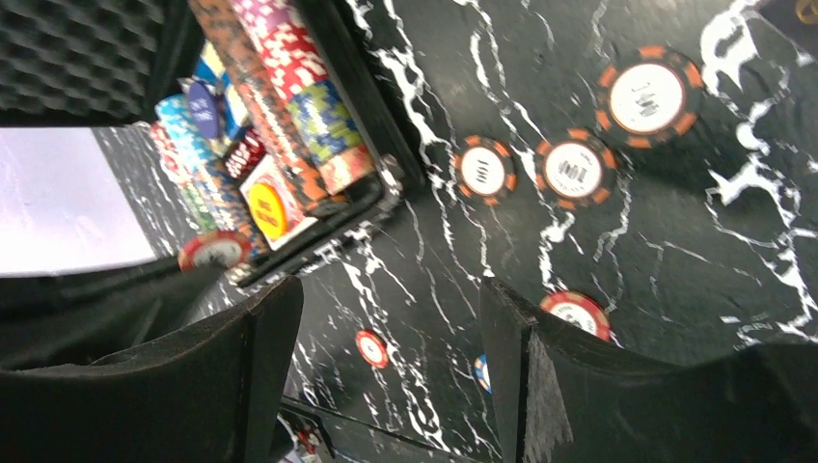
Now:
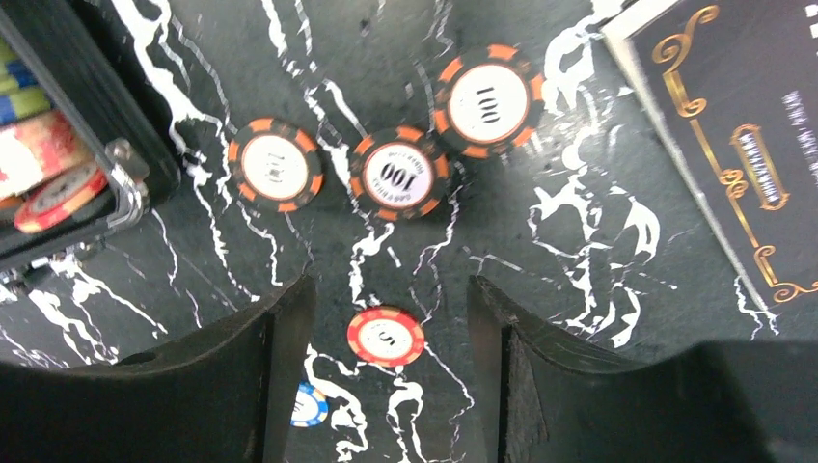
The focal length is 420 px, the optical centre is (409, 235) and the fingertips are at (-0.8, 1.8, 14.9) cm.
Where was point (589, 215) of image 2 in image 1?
[784, 198]
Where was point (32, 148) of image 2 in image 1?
[349, 163]
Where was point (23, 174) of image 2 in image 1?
[344, 177]
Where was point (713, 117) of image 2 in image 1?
out of view
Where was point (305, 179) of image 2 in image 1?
[502, 178]
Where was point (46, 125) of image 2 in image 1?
[357, 152]
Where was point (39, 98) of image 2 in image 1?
[356, 137]
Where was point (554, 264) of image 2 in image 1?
[747, 255]
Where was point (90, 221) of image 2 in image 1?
[371, 206]
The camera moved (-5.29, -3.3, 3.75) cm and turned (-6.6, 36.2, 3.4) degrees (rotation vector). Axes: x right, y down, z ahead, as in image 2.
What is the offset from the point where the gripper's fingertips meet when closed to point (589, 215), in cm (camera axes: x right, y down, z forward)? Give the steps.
Same point in image 1: (784, 198)
Lens distortion: small
Corrected for the turn = (784, 198) rotated by (6.6, -36.2, -3.4) degrees = (449, 153)
Shift in x = 449 - 589 = -140 px
Pixels from centre = 449 - 409 = 40 px
Depth = (focal length * move right - pixels from centre * move ahead) / shift = (420 * (-5.29) - 40 * 3.75) / (-140) = (-2221.8 - 150) / (-140) = -2371.8 / (-140) = 16.9 cm
Right of the camera = (x - centre x) * depth / focal length = (589 - 409) * 16.9 / 420 = 7.2 cm
Down from the camera = (y - centre y) * depth / focal length = (215 - 235) * 16.9 / 420 = -0.8 cm
Offset = (right, down, depth) - fingertips = (7.2, -0.8, 16.9) - (-0.8, 1.8, 14.9) = (8.0, -2.6, 2.0) cm
If I closed now, would that point be between the fingertips? no
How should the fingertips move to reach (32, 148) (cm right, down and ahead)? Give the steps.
Same point in image 1: (349, 163)
Lens distortion: small
Corrected for the turn = (349, 163) rotated by (6.6, -36.2, -3.4) degrees = (-20, 86)
Shift in y = 86 - 148 = -62 px
Pixels from centre = 86 - 235 = -149 px
Depth = (focal length * move down - pixels from centre * move ahead) / shift = (420 * (-3.3) - (-149) * 3.75) / (-62) = (-1386 - (-558.75)) / (-62) = -827.25 / (-62) = 13.3 cm
Right of the camera ≈ -12.1 cm
Down from the camera ≈ -2.8 cm
Offset = (right, down, depth) - fingertips = (-12.1, -2.8, 13.3) - (-0.8, 1.8, 14.9) = (-11.3, -4.6, -1.6) cm
If I closed now, would that point be between the fingertips? no
